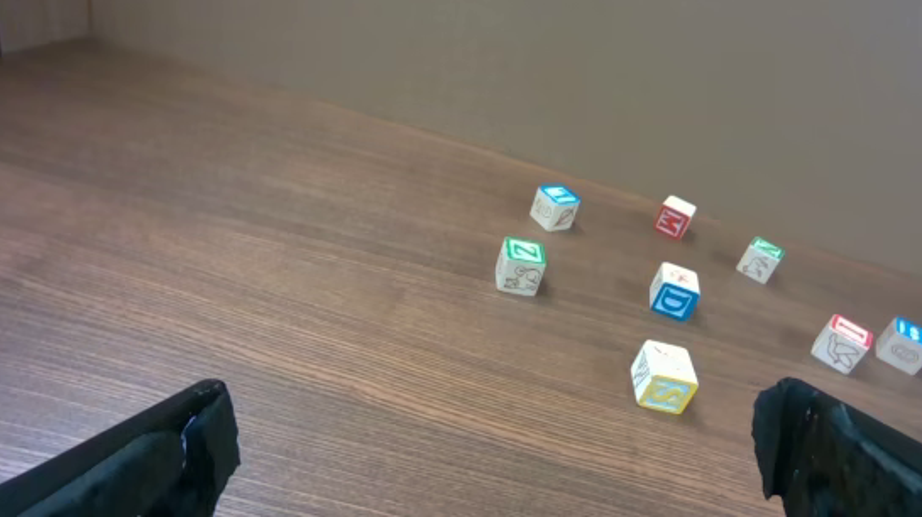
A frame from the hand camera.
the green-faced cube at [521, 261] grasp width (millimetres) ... 33
